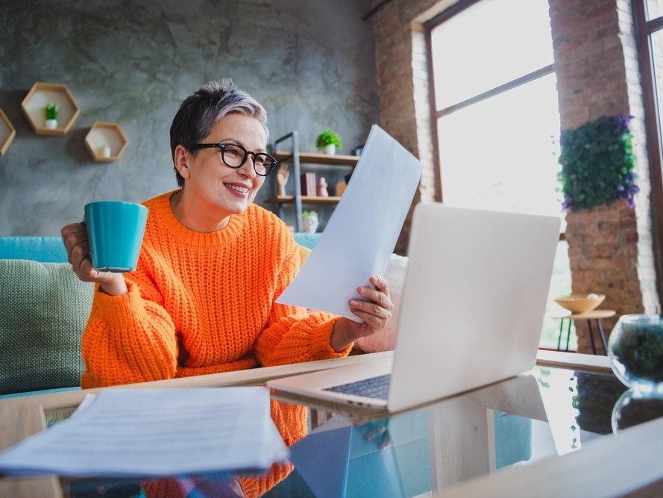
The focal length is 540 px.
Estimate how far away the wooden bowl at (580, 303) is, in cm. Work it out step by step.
Opposite edges: (554, 300), (605, 297)
Physical size: about 30.5 cm
Size in the image = sqrt((605 - 554)^2 + (300 - 297)^2) = 51 px
Depth = focal length * physical size / size in the image = 540 * 30.5 / 51 = 322.9 cm
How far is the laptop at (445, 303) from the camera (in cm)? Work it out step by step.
Opposite edges: (273, 393), (558, 219)
Physical size: about 41.8 cm
Size in the image = sqrt((558 - 273)^2 + (393 - 219)^2) = 334 px
Depth = focal length * physical size / size in the image = 540 * 41.8 / 334 = 67.6 cm
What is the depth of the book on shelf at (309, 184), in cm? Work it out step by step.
Opposite edges: (308, 172), (309, 197)
Physical size: about 23.5 cm
Size in the image = sqrt((309 - 308)^2 + (197 - 172)^2) = 25 px
Depth = focal length * physical size / size in the image = 540 * 23.5 / 25 = 507.6 cm
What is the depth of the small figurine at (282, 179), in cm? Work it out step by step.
Opposite edges: (284, 162), (279, 196)
Physical size: about 30.9 cm
Size in the image = sqrt((284 - 279)^2 + (196 - 162)^2) = 34 px
Depth = focal length * physical size / size in the image = 540 * 30.9 / 34 = 490.8 cm
